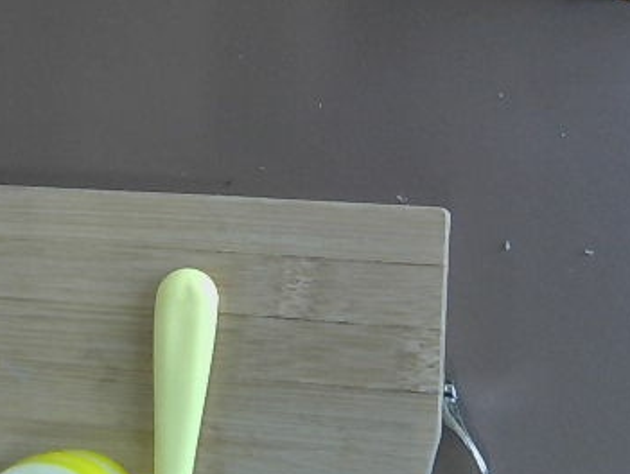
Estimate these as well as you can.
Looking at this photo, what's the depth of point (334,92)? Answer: about 311 mm
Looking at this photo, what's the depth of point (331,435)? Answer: about 298 mm
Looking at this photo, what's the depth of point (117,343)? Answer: about 307 mm
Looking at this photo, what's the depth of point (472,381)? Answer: about 308 mm
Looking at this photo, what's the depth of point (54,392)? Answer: about 310 mm
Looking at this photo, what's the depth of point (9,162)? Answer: about 329 mm
